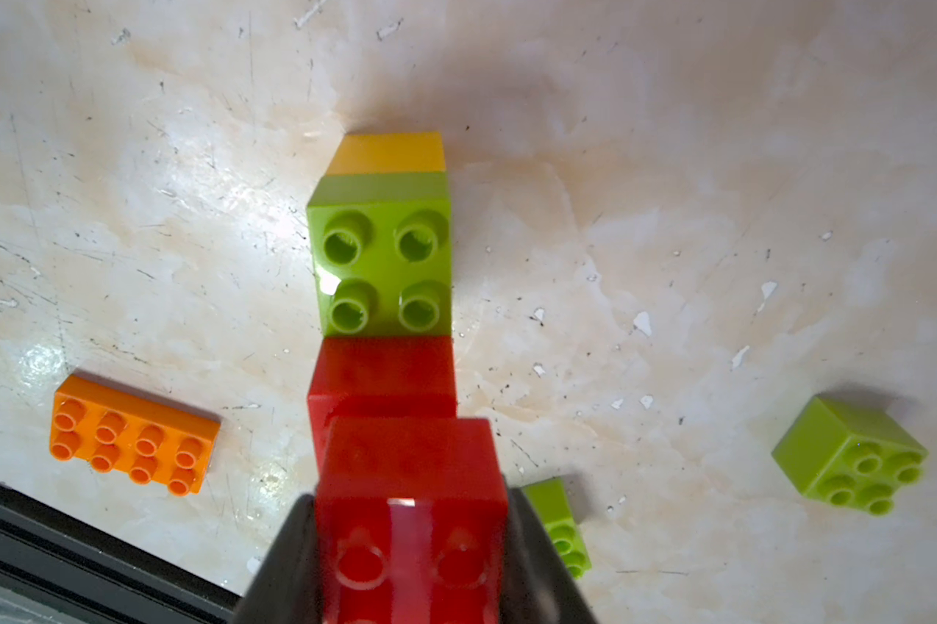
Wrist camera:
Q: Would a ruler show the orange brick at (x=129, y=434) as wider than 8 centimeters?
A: No
